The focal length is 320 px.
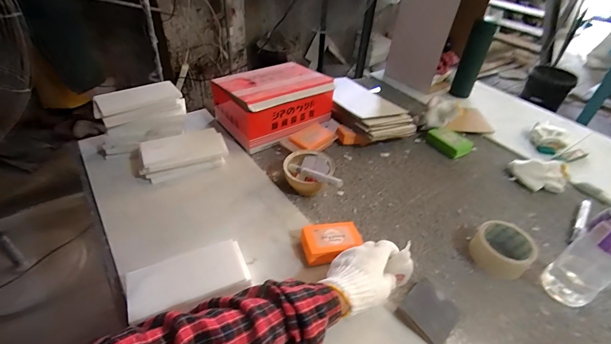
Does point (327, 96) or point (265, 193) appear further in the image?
point (327, 96)

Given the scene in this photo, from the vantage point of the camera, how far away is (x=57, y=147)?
2030 millimetres

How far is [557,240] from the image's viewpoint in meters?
0.584

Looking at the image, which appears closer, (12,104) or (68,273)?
(12,104)

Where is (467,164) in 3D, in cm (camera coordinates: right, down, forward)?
(38.5, -1.9, 74.9)

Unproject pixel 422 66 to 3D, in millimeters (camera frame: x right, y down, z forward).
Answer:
(361, -324, 972)

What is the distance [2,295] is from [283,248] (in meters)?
1.508

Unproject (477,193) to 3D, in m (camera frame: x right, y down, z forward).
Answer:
(0.364, 0.045, 0.666)

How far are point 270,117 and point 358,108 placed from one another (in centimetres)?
26.3

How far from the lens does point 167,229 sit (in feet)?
1.829

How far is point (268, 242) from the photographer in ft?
1.806

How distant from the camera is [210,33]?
5.919 ft

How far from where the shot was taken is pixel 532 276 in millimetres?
527

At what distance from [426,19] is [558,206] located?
0.601 metres

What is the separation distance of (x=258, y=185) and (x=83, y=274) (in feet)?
4.196

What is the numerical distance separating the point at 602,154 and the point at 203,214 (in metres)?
0.957

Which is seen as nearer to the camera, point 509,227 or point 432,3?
point 509,227

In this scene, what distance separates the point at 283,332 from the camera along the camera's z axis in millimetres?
319

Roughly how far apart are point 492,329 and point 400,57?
0.801 meters

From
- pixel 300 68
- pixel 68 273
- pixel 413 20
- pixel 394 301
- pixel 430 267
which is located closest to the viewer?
pixel 394 301

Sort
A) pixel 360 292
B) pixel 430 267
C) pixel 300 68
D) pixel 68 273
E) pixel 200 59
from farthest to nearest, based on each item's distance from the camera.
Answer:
pixel 200 59 → pixel 68 273 → pixel 300 68 → pixel 430 267 → pixel 360 292

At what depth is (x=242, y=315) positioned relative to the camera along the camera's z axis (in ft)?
1.007

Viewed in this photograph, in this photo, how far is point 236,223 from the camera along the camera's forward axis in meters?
0.578
